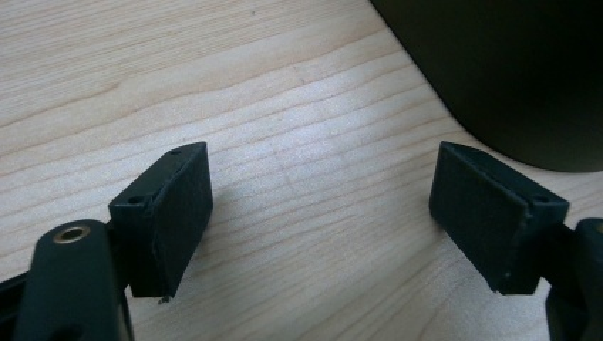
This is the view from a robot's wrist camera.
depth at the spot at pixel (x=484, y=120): 10.6 centimeters
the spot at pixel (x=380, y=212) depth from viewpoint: 10.3 centimeters
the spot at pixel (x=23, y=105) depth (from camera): 11.9 centimeters
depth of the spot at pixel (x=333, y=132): 11.5 centimeters
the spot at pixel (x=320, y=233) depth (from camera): 9.9 centimeters
